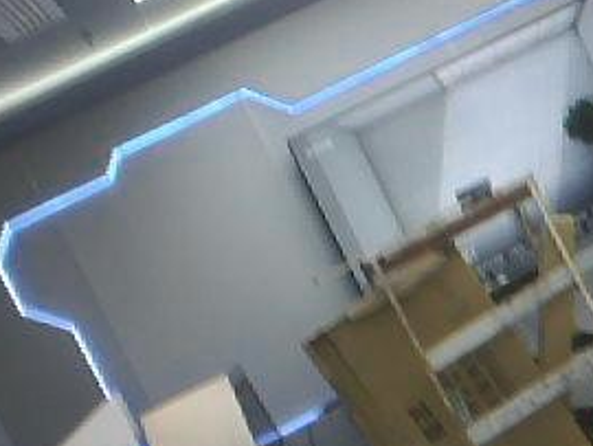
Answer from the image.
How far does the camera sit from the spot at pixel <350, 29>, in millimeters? Around 5822 millimeters.
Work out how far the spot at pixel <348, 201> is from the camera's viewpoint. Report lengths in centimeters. The depth is 585.3 centimeters.
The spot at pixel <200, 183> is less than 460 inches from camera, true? yes
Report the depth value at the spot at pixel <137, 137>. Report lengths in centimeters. I'd say 620.8 centimeters.
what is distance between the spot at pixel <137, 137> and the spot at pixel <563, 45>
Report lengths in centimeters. My estimate is 238.6 centimeters.
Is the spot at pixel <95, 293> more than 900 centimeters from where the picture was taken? no
